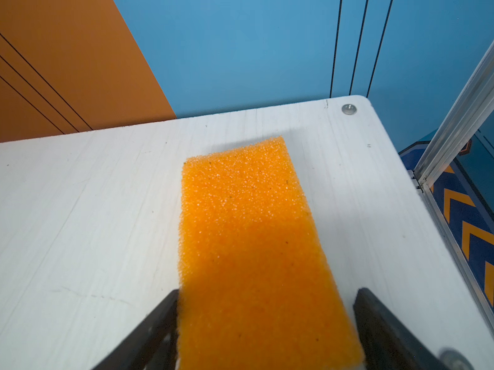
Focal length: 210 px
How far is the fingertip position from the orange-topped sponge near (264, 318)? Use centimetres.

1.1 cm

